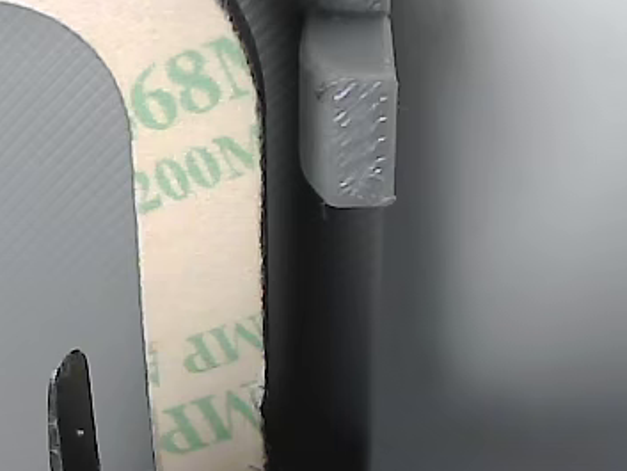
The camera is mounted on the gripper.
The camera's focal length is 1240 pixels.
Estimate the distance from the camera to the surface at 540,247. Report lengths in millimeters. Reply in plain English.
The surface at 540,247 is at a depth of 189 millimeters.
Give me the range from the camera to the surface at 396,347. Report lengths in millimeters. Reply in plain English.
The estimated depth of the surface at 396,347 from the camera is 198 millimeters.
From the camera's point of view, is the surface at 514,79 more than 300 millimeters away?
no
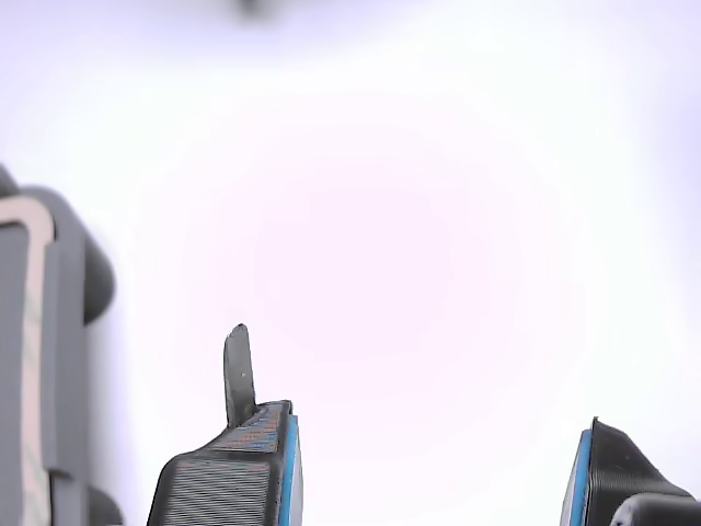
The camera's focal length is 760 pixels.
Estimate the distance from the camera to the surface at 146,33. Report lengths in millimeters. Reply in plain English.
The surface at 146,33 is at a depth of 403 millimeters.
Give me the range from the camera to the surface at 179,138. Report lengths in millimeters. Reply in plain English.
The estimated depth of the surface at 179,138 from the camera is 369 millimeters.
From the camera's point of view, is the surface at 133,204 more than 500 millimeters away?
no
